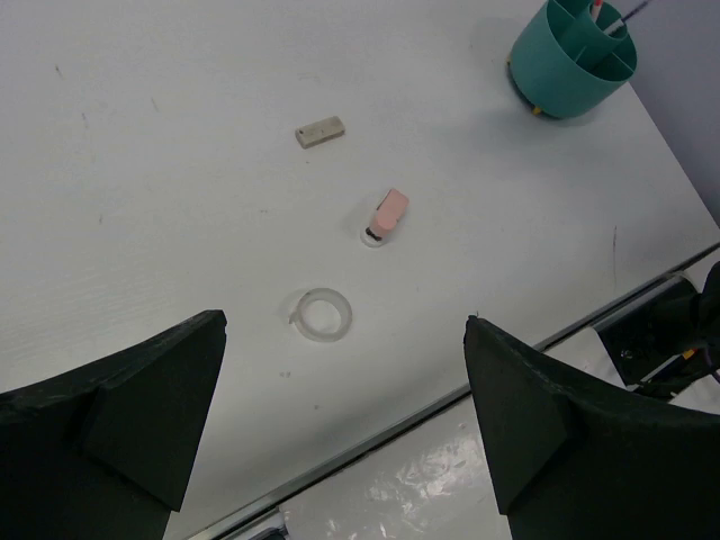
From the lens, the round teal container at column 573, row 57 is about 56.3 cm away.
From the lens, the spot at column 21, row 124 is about 38.6 cm away.
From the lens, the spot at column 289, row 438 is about 37.9 cm away.
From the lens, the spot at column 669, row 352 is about 53.7 cm away.
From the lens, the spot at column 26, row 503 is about 6.6 cm away.
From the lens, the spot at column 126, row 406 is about 8.9 cm away.
